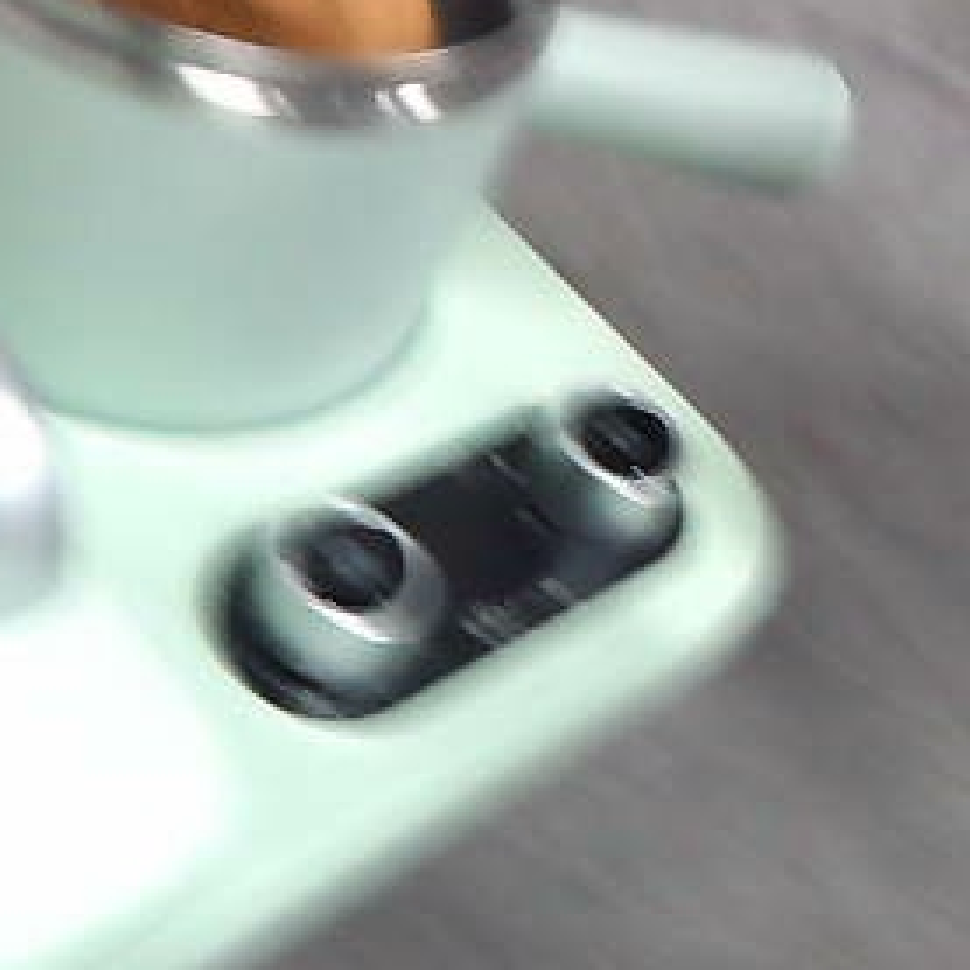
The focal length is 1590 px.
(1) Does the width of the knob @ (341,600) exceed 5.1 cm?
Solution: nope
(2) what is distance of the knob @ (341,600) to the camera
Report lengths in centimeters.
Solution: 31.7
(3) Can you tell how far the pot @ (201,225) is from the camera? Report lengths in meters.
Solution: 0.302
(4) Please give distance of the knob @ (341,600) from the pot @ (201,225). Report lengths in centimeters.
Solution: 7.7
